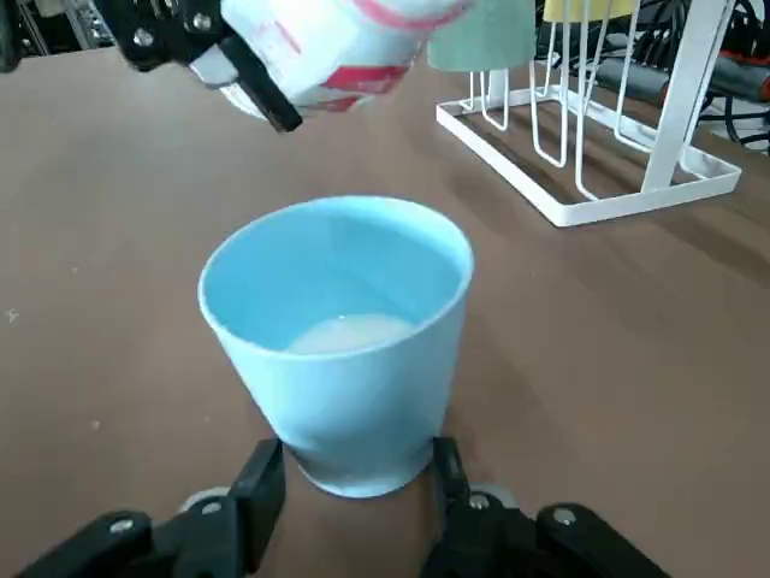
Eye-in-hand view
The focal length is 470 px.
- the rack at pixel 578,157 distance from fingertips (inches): 9.5
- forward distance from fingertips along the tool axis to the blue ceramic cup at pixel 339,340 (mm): 17
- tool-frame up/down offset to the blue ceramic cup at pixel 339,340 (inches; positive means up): 1.4
